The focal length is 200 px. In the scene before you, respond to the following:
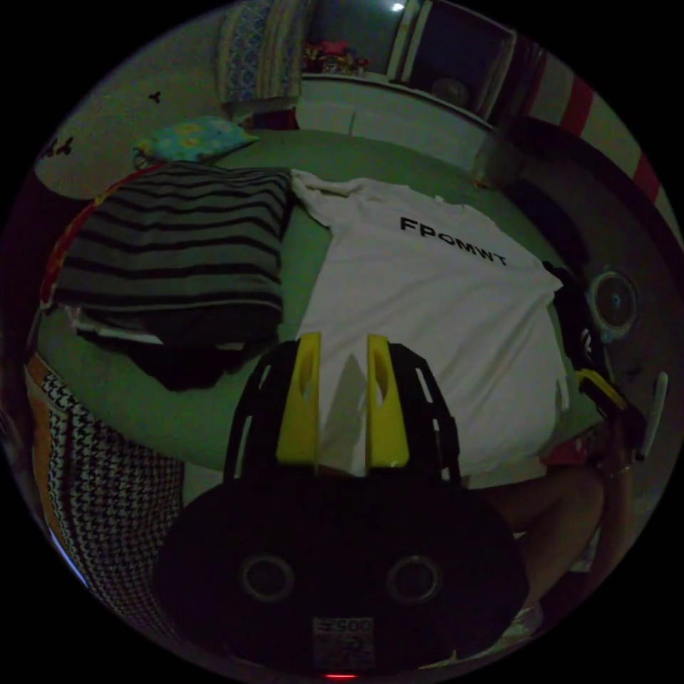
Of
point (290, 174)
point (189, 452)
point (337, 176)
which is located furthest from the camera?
point (337, 176)

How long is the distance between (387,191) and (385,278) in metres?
0.487

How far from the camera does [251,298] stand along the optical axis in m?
0.314

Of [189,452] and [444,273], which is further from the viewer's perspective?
[444,273]

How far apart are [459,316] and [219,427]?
613 mm

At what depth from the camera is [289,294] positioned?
431mm

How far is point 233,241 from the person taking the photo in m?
0.301

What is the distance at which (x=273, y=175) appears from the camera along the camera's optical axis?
0.404m

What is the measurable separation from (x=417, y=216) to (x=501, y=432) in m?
0.749

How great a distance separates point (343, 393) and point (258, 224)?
37.3cm

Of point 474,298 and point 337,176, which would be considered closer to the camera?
point 474,298

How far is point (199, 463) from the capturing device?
342 millimetres

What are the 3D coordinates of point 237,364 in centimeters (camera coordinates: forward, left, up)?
(36.8, 21.9, -2.9)

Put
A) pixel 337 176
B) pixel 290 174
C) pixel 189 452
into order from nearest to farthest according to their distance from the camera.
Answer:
pixel 189 452, pixel 290 174, pixel 337 176

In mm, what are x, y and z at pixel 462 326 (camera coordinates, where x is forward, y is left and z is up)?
(462, -295, 59)

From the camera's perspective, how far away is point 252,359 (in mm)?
378

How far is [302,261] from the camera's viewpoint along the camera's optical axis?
46.6 centimetres

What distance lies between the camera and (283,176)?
1.392ft

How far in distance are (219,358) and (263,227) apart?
271 millimetres

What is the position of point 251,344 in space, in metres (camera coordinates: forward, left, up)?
(0.374, 0.189, 0.011)

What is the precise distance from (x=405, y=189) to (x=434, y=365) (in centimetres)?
79.5

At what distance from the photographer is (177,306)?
0.253 meters
